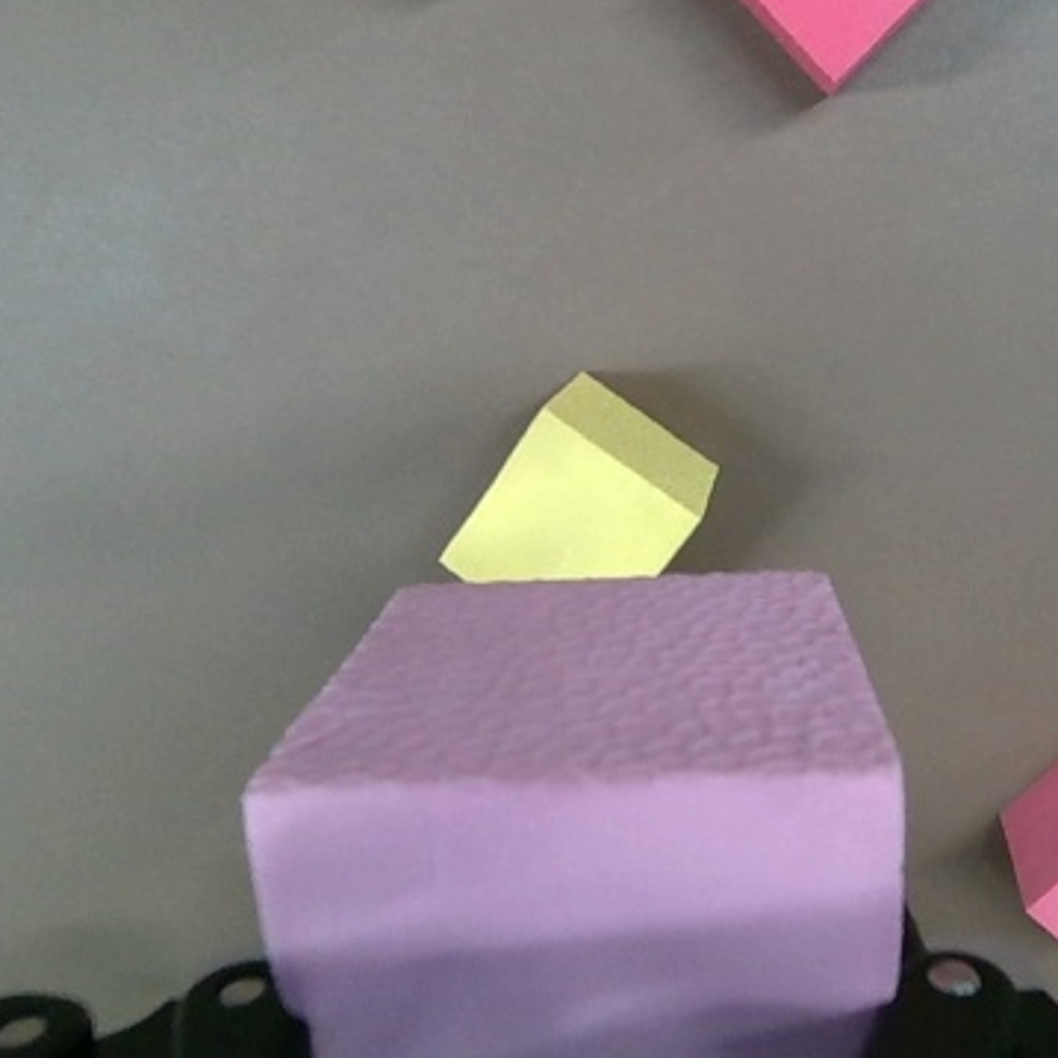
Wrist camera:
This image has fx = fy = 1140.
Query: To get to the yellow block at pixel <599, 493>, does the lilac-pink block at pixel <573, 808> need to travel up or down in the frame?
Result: Up.
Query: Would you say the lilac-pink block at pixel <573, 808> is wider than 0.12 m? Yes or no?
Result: No.
